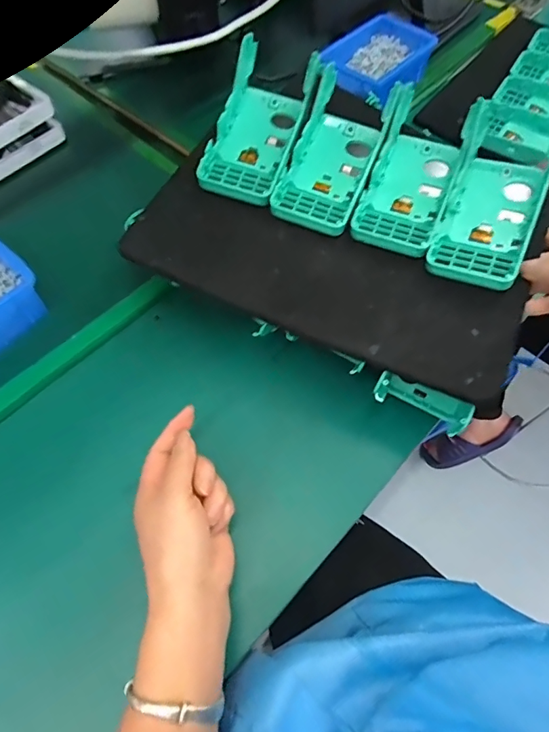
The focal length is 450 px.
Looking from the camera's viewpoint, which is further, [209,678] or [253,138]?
[253,138]

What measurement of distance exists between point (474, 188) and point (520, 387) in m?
0.705

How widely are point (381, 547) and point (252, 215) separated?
41.8 cm

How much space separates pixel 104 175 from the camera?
534 mm

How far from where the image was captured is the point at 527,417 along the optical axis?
101.2cm

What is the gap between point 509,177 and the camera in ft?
1.443

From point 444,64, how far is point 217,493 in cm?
70.8

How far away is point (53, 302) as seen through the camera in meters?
0.543

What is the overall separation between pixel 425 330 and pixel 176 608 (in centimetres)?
27.7

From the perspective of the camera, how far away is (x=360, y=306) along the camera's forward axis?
0.386 meters

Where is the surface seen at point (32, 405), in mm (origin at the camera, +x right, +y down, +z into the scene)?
(-237, 39, 444)

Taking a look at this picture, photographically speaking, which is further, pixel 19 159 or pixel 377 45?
pixel 377 45

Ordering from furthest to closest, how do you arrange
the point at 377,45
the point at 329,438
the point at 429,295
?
the point at 377,45, the point at 329,438, the point at 429,295

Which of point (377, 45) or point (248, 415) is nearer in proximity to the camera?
point (248, 415)

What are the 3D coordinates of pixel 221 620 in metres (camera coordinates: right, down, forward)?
(-0.034, 0.165, 0.293)

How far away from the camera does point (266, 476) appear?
444 millimetres

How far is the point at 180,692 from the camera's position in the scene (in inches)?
10.31

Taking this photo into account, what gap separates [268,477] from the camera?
44.4cm

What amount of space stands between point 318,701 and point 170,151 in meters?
0.591

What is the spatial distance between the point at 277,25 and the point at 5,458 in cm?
79.5

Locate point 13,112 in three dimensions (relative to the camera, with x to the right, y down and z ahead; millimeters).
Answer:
(-305, -297, 530)

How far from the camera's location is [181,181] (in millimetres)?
426

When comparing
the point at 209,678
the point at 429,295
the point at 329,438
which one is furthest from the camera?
the point at 329,438
